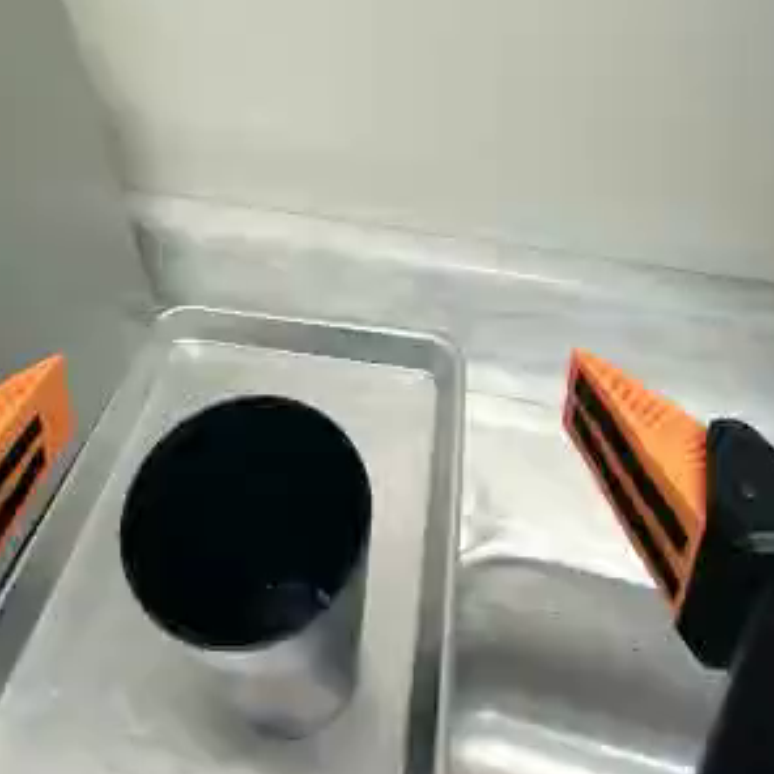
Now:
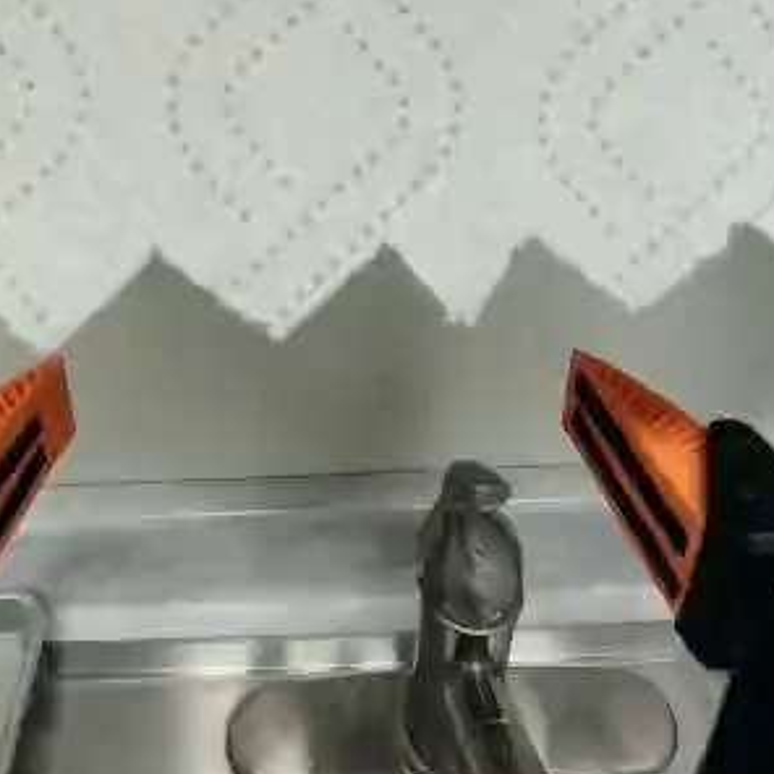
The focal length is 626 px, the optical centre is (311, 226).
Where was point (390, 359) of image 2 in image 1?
out of view
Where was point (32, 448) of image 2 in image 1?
on the gripper
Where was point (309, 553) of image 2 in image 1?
[751, 359]
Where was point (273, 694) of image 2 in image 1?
hidden
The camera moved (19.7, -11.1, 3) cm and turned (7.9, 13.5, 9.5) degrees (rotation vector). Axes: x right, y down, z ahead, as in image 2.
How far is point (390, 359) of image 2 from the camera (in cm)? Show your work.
Match in image 1: out of view, so can't triangulate
Depth by eye ≈ 35.7 cm
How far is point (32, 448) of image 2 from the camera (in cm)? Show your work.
Match in image 1: it moves with the camera, so can't triangulate
Depth by eye ≈ 16.1 cm
